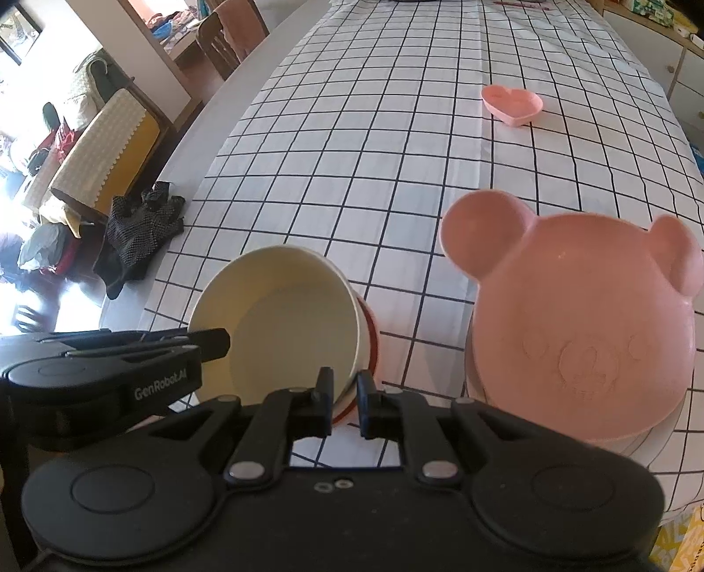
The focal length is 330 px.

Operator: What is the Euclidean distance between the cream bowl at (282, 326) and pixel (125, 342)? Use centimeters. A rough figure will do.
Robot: 9
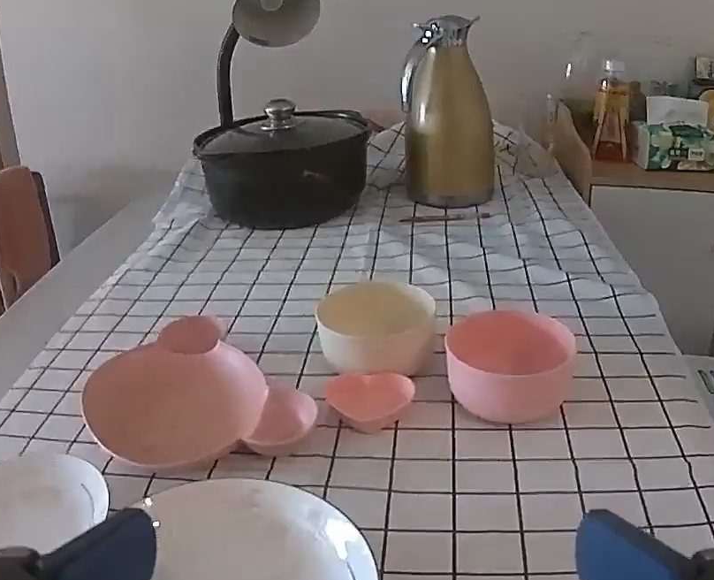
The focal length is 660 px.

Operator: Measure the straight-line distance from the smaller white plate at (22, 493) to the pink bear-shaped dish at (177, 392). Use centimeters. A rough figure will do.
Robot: 17
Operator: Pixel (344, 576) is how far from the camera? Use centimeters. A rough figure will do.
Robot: 38
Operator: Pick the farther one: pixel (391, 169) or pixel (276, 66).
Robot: pixel (276, 66)
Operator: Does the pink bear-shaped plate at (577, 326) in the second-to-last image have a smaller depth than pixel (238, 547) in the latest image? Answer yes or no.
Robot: yes
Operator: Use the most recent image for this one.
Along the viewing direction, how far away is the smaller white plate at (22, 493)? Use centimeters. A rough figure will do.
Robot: 48
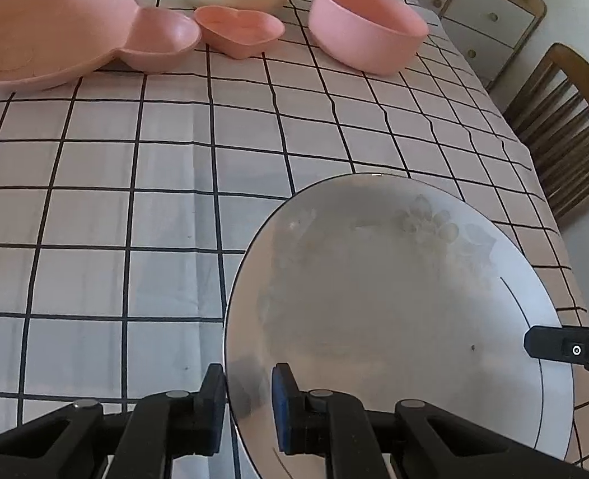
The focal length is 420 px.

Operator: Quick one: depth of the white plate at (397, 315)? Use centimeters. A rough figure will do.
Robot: 21
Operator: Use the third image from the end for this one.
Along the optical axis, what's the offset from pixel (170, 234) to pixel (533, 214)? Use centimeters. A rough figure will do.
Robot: -16
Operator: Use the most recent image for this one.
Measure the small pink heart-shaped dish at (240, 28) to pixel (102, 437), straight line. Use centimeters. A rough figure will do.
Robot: 34
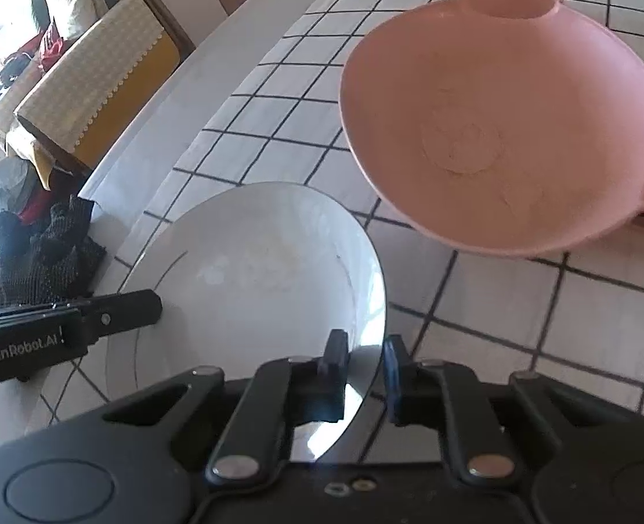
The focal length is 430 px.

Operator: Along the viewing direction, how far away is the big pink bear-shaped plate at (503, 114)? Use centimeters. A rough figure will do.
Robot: 21
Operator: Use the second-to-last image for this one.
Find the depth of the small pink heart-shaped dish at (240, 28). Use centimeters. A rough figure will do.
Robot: 33
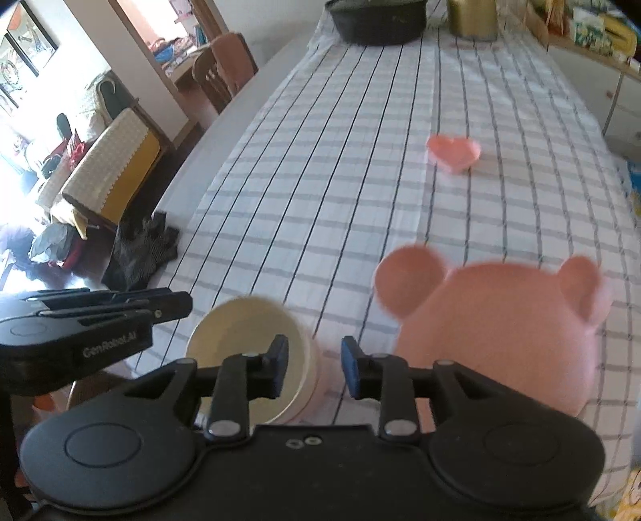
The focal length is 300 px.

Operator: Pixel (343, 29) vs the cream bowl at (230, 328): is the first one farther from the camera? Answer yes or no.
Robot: yes
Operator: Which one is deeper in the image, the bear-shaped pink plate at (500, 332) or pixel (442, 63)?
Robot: pixel (442, 63)
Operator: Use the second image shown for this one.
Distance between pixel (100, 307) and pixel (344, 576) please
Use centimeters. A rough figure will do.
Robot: 53
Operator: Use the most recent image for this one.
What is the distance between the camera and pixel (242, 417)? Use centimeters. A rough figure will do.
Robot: 6
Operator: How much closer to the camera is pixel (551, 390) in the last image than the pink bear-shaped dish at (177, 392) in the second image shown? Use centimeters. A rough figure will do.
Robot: 40
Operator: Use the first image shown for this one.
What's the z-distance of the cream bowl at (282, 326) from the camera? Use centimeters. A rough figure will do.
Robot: 19
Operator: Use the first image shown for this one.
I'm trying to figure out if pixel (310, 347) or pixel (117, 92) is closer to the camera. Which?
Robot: pixel (310, 347)
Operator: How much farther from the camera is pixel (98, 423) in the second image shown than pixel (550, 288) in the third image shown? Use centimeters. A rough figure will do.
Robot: 24
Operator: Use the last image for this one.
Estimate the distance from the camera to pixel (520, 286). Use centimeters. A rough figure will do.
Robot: 22
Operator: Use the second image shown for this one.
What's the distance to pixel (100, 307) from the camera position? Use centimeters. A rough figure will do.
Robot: 78
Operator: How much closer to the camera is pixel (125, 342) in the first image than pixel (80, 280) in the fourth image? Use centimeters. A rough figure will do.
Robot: 12
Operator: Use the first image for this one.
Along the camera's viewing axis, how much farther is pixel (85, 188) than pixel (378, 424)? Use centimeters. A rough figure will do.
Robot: 118
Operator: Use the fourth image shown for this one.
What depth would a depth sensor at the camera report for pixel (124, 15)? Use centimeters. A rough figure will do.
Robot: 145
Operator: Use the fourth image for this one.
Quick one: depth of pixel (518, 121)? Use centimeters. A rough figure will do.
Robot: 20
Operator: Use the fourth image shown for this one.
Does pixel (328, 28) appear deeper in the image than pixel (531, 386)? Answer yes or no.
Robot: yes
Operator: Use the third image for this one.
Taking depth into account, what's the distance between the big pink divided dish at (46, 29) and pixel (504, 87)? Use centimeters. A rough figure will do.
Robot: 124
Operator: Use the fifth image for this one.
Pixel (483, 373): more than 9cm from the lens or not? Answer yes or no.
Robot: yes
